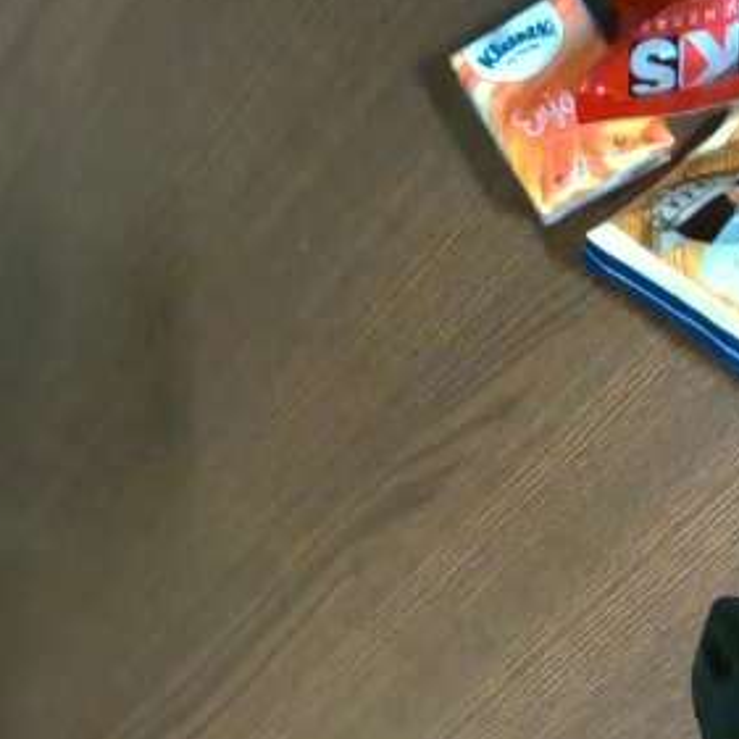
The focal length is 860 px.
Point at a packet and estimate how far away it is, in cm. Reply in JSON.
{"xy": [522, 67], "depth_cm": 32.1}
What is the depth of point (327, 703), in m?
0.371
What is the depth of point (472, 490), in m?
0.350
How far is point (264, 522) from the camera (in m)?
0.387
